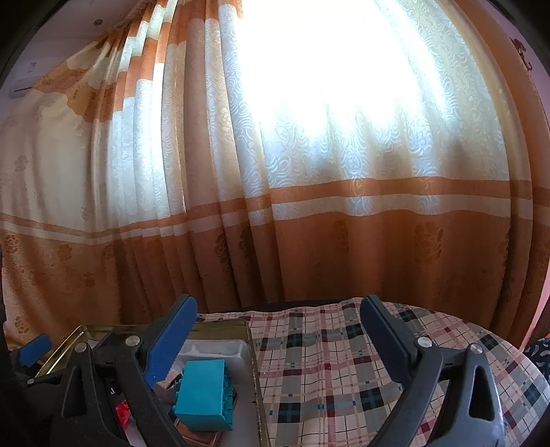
Quick one: the surface at (257, 344) or the surface at (365, 175), which is farther out from the camera?
surface at (365, 175)
Please tell me the depth of the surface at (279, 163) as seen from the camera. Give it in inches. Leave out the unit.
15.8
Which of these is closer to the viewer: the surface at (425, 275) or the surface at (171, 379)?
surface at (171, 379)
Who's closer to the camera, the surface at (136, 300) or the surface at (186, 246)?
surface at (186, 246)
